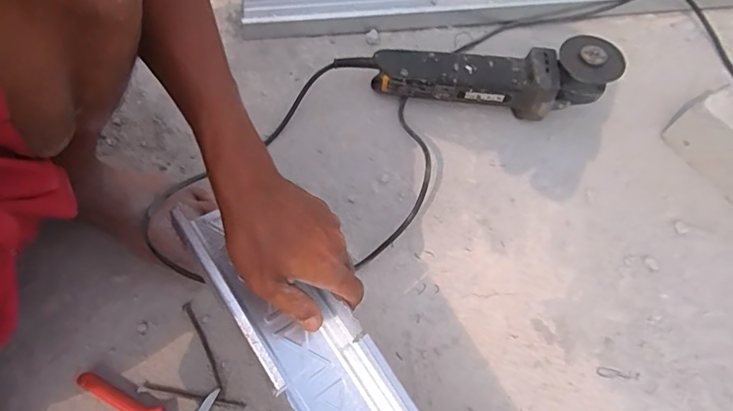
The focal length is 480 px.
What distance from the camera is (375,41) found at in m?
0.665

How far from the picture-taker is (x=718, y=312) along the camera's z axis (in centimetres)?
51.9

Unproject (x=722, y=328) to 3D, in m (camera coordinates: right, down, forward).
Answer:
(0.370, 0.129, 0.513)

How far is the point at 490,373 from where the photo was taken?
0.476m

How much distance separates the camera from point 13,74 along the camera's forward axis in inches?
8.76

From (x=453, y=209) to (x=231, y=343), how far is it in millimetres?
285

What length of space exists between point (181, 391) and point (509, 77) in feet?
1.607

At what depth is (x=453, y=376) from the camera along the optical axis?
1.547 ft

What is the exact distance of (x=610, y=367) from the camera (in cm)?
48.7

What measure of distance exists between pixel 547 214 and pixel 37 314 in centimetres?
56.0

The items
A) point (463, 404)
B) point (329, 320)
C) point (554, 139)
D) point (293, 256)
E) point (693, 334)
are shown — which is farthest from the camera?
point (554, 139)

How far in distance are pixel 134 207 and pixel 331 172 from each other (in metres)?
0.217

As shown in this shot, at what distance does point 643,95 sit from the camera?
662 millimetres

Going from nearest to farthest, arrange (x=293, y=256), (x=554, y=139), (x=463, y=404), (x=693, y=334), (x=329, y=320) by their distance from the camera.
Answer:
(x=293, y=256) < (x=329, y=320) < (x=463, y=404) < (x=693, y=334) < (x=554, y=139)

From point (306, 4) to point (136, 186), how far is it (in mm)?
349

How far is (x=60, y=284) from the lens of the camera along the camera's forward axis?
485 millimetres

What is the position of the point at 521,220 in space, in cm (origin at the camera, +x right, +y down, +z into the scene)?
(17.9, 1.7, 56.1)

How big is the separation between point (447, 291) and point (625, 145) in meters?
0.313

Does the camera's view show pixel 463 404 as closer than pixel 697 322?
Yes

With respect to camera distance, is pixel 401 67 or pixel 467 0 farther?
pixel 467 0

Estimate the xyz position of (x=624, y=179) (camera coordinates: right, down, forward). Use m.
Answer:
(0.313, -0.032, 0.596)

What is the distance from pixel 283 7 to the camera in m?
0.658

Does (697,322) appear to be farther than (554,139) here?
No
